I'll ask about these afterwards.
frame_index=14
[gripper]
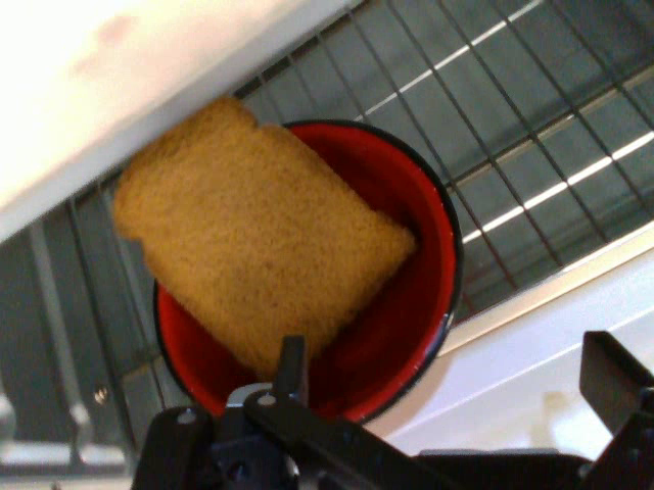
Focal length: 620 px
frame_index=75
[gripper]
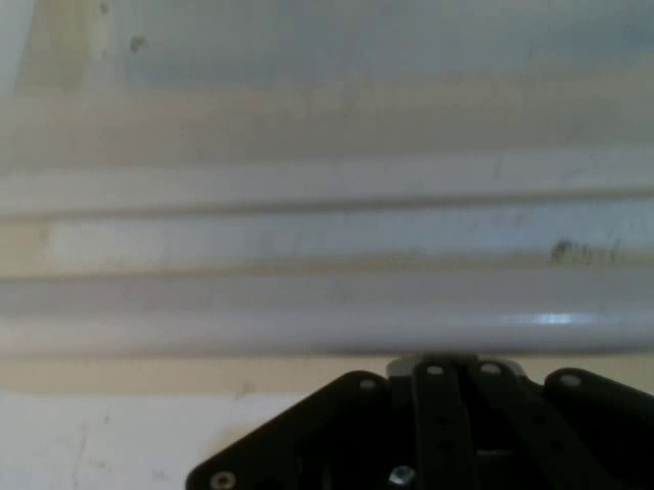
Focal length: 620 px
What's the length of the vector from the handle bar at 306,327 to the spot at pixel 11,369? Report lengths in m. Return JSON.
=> {"result_m": 0.191}
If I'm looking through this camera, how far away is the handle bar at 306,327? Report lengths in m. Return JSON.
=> {"result_m": 0.152}
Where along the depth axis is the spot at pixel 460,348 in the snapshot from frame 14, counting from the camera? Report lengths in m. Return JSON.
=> {"result_m": 0.318}
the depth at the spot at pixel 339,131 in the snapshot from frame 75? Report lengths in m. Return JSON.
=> {"result_m": 0.286}
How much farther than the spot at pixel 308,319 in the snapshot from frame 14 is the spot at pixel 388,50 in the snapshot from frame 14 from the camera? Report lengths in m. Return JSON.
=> {"result_m": 0.091}
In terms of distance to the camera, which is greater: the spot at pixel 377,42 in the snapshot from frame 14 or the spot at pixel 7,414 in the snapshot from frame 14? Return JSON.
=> {"result": "spot at pixel 377,42 in the snapshot from frame 14"}
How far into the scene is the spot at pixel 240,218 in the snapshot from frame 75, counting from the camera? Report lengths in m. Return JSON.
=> {"result_m": 0.286}
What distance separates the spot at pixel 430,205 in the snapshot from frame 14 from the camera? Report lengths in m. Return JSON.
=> {"result_m": 0.270}
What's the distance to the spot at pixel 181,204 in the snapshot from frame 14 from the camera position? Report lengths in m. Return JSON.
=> {"result_m": 0.298}
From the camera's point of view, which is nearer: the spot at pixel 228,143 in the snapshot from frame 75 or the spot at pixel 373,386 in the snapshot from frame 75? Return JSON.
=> {"result": "spot at pixel 373,386 in the snapshot from frame 75"}
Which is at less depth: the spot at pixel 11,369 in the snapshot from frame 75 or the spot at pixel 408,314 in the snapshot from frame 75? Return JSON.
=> {"result": "spot at pixel 408,314 in the snapshot from frame 75"}
